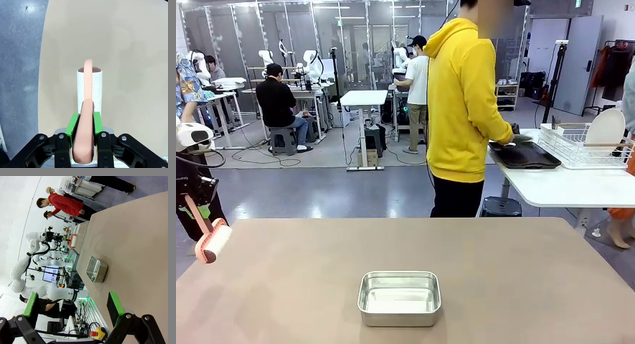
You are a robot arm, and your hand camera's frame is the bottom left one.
[request] What's the z-distance of the table near (145,243) from the camera? A rough figure will do.
[reply] 17 inches
[request] Please compute the straight-line distance between the table near (145,243) and point (104,327). A rough figure will do.
[reply] 25 inches
[request] Which one is deeper in the image, point (104,327) or point (151,219)?
[reply] point (104,327)
[request] Does point (67,283) fall at a range of less than 40 inches from the camera? (yes/no)
[reply] no
[request] What's the distance to point (118,250) from the camera position? A rough figure will do.
[reply] 24 inches
